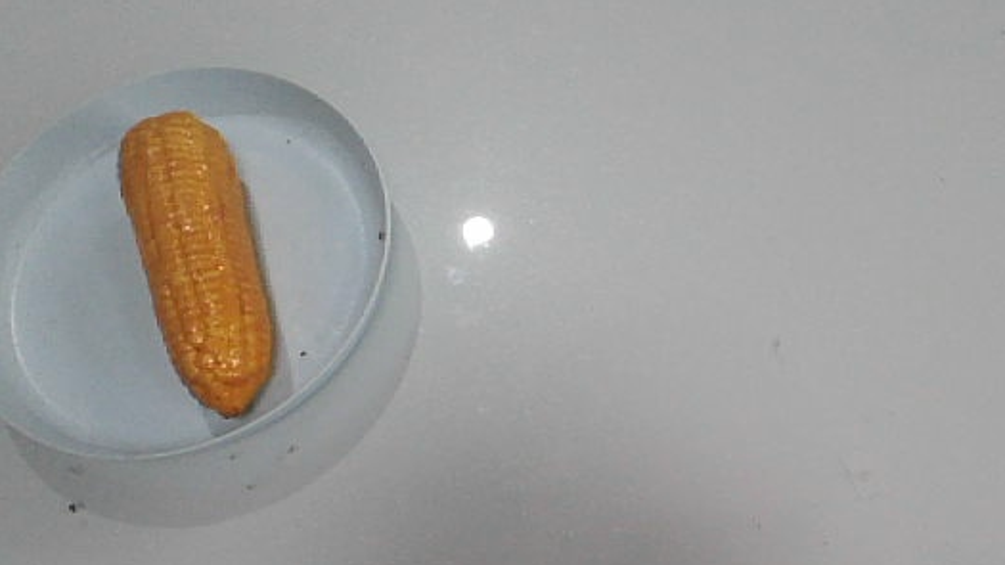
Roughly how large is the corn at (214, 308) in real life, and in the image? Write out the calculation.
Real size: about 12.8 cm
Opposite edges: (161, 116), (244, 413)
Apparent size = sqrt((244 - 161)^2 + (413 - 116)^2) = 308 px
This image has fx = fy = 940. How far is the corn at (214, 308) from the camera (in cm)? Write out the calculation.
Depth = focal length * real size / apparent size = 940 * 12.8 / 308 = 39.1 cm
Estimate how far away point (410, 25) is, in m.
0.452
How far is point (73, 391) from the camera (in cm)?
39.4
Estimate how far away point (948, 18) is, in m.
0.431
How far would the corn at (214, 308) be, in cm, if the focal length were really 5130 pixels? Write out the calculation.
Depth = focal length * real size / apparent size = 5130 * 12.8 / 308 = 213.2 cm
